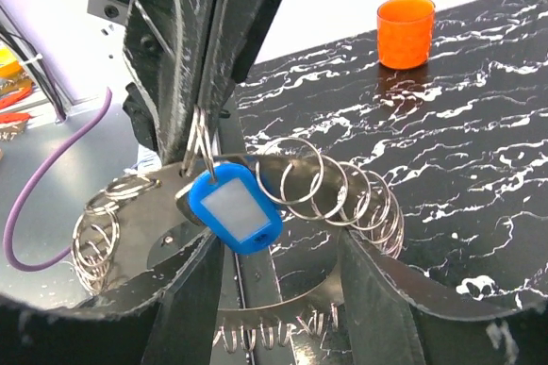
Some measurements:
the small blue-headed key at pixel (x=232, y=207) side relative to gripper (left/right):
left
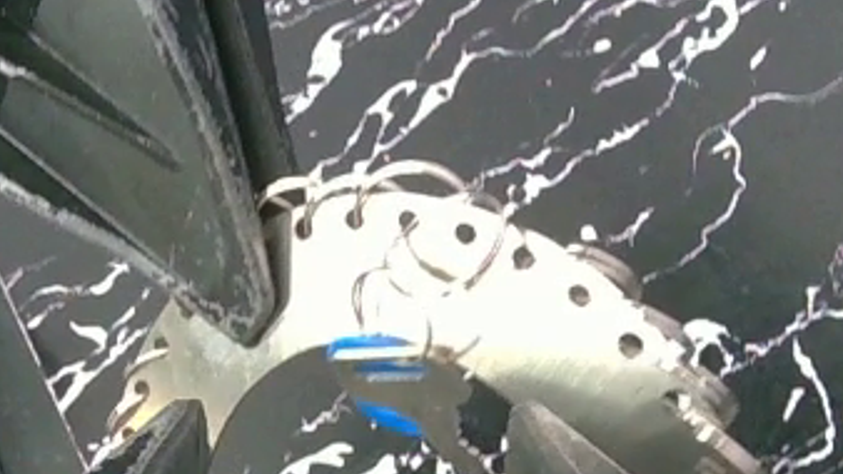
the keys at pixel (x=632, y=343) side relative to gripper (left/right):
right
